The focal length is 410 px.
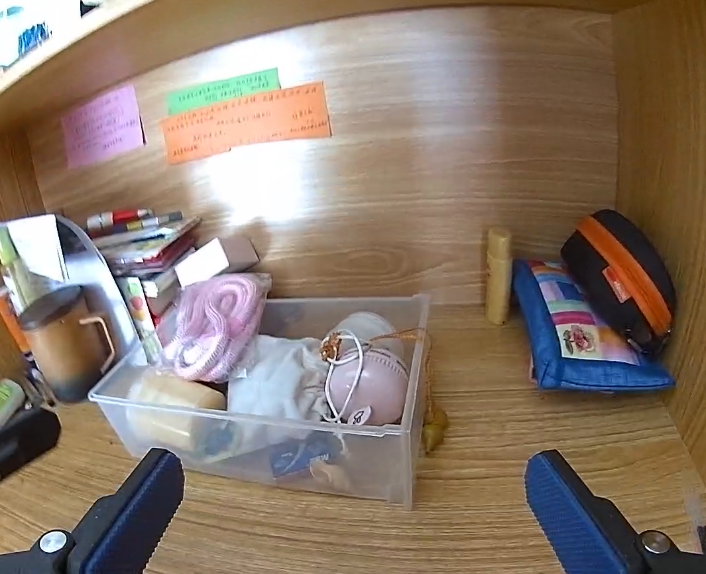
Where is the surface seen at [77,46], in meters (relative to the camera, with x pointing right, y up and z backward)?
(-0.219, 0.205, -0.234)

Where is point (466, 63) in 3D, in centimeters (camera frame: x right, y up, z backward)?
(11.5, 23.4, -36.8)

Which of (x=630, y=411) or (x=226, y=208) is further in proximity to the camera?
(x=226, y=208)

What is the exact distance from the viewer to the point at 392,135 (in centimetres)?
41.6

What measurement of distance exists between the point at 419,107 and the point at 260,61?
17.8 cm

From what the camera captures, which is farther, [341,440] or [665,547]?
[341,440]

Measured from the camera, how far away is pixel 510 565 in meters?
0.188

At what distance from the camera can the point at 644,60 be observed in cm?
26.5

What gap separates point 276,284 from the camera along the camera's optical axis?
510mm

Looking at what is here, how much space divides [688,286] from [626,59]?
0.234 metres

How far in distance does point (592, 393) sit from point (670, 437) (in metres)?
0.086

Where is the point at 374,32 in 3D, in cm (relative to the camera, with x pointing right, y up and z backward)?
(2.2, 26.7, -36.7)

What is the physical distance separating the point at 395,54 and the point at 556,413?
374mm

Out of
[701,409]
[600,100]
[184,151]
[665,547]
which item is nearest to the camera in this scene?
[665,547]

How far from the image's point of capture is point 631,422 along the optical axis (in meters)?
0.271

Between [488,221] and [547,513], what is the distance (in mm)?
391

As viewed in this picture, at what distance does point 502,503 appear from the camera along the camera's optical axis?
232mm

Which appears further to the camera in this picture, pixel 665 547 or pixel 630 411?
pixel 630 411

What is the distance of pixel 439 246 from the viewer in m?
0.459

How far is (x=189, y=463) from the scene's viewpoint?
283mm

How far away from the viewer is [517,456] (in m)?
0.266

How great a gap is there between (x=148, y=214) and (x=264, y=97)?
0.202m

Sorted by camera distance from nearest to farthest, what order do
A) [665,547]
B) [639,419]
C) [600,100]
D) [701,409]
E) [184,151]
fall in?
1. [665,547]
2. [701,409]
3. [639,419]
4. [600,100]
5. [184,151]
